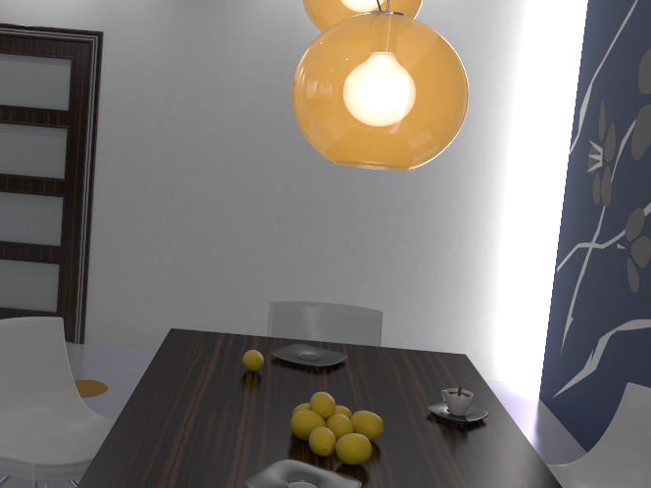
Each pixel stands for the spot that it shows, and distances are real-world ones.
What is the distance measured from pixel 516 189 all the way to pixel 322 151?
417 cm

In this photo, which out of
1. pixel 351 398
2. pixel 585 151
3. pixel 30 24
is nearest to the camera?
pixel 351 398

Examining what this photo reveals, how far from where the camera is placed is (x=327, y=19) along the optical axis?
96.4 inches

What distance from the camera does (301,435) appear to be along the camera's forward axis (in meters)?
2.25

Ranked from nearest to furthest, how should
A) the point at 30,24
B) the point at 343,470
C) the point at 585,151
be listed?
the point at 343,470, the point at 585,151, the point at 30,24

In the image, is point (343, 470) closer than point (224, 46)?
Yes

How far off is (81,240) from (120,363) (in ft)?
2.84

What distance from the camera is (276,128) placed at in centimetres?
560

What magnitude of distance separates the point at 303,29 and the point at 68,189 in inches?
73.1

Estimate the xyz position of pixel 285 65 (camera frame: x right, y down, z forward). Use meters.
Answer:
(-0.26, -1.15, 5.54)

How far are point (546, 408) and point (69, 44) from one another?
148 inches

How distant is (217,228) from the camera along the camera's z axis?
568 centimetres

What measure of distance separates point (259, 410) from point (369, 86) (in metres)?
1.19

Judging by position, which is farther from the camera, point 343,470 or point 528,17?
point 528,17

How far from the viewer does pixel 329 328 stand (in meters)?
3.91

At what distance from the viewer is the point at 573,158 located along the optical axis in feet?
17.4

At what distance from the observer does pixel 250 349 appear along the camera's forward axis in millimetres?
3107

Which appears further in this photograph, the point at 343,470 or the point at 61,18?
the point at 61,18

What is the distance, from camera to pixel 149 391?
2.54 m

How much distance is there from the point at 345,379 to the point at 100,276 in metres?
3.25

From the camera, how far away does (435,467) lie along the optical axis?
7.20ft

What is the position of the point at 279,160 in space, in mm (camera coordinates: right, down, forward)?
(-298, -545, 5630)

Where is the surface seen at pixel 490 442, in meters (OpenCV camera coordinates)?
(0.45, 0.54, 2.42)
